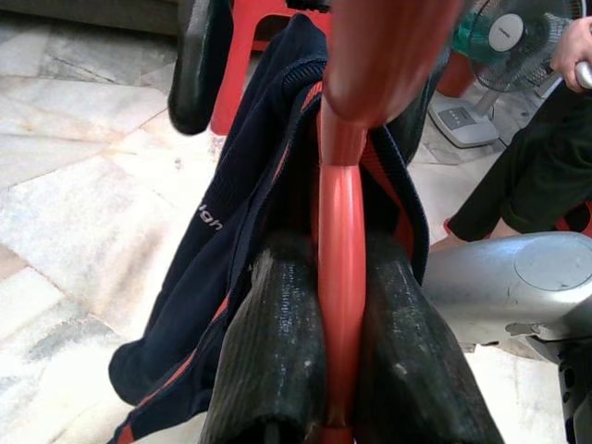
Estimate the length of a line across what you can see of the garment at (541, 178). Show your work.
Actual size ≈ 19.5 cm
Endpoints: (505, 151), (575, 205)
Apparent size = √((575 − 505)² + (205 − 151)²) = 88 px
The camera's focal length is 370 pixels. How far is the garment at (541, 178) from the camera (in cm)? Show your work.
Distance from the camera = focal length × actual size ÷ apparent size = 370 × 19.5 ÷ 88 = 82.0 cm
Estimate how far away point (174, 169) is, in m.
1.06
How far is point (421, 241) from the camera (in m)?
0.09
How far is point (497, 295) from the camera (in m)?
0.28
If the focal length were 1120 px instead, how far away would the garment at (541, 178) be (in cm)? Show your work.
Distance from the camera = focal length × actual size ÷ apparent size = 1120 × 19.5 ÷ 88 = 248.2 cm
